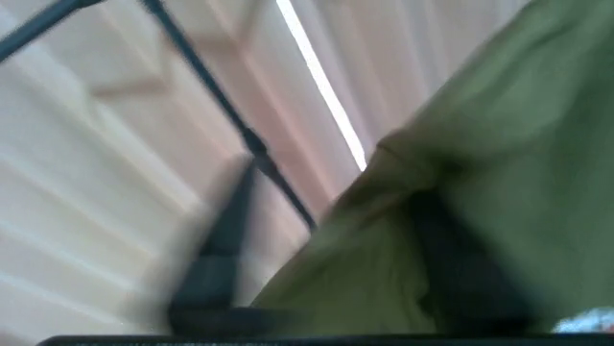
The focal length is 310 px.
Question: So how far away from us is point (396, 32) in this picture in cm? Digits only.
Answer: 66.7

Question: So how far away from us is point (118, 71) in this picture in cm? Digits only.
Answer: 59.9

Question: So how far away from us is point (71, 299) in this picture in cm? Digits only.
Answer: 101.2

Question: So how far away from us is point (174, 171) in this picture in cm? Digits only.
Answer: 72.1

